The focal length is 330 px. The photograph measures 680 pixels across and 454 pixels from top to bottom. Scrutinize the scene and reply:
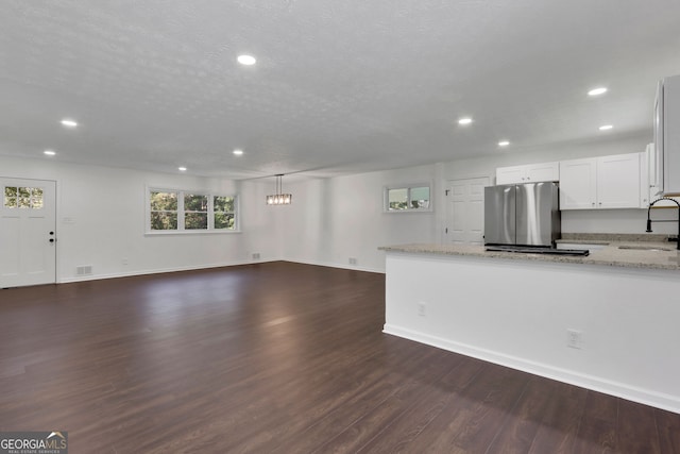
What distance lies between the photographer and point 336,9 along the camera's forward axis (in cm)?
190

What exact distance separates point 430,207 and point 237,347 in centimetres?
513

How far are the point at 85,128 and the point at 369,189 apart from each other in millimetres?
5693

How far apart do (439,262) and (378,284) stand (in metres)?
3.26

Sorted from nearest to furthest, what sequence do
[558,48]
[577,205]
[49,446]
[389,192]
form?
[49,446]
[558,48]
[577,205]
[389,192]

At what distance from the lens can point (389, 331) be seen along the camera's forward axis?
365 cm

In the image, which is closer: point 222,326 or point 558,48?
point 558,48

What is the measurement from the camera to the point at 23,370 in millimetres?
2721

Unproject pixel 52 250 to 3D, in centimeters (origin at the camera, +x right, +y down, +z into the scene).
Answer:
(-570, 46, 655)

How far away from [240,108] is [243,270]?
5.59 metres

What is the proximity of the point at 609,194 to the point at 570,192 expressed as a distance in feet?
1.49

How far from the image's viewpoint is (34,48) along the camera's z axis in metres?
2.30

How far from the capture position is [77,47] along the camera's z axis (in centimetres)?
230

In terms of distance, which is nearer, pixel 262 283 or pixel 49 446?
pixel 49 446

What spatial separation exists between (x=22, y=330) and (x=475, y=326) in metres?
4.92

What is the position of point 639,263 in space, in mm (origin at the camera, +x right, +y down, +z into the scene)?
(2082, 251, 2299)

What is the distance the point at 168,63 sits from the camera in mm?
2555

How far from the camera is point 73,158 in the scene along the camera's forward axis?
246 inches

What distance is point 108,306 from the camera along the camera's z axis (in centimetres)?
479

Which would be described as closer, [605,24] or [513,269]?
[605,24]

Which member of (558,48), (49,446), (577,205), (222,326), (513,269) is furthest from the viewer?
(577,205)

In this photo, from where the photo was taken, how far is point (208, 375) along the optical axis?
2.65m

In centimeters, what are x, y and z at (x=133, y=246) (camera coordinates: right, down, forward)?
(-474, 44, 757)
